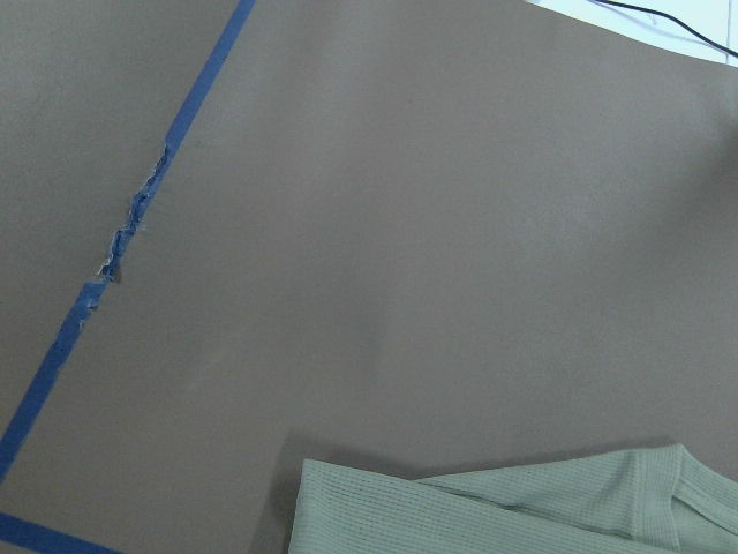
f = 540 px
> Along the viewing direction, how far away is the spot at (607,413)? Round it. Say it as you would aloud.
twenty-eight centimetres
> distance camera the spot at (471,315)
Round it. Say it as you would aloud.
twenty-nine centimetres
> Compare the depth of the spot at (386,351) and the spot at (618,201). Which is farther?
the spot at (618,201)
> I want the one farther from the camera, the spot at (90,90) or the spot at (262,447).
the spot at (90,90)
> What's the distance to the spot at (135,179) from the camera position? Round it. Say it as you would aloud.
thirty centimetres
